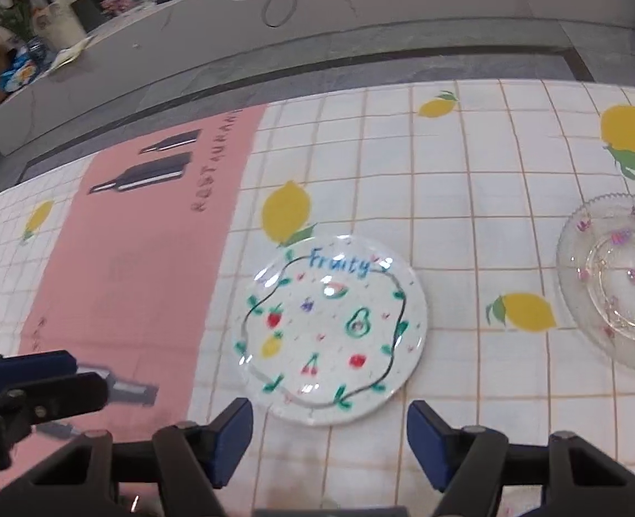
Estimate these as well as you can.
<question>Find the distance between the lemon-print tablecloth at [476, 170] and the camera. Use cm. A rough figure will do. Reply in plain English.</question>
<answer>Roughly 34 cm.</answer>
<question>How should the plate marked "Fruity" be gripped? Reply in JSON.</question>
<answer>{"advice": "Grip it gently by the rim and keep it level, since it may be breakable."}</answer>
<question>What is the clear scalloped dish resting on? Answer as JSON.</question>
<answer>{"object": "clear scalloped dish", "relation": "on", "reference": "tablecloth"}</answer>
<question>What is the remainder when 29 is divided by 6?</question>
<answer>The remainder is 5.</answer>
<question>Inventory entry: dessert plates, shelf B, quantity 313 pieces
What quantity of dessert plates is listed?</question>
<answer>The listed quantity is 313 pieces.</answer>
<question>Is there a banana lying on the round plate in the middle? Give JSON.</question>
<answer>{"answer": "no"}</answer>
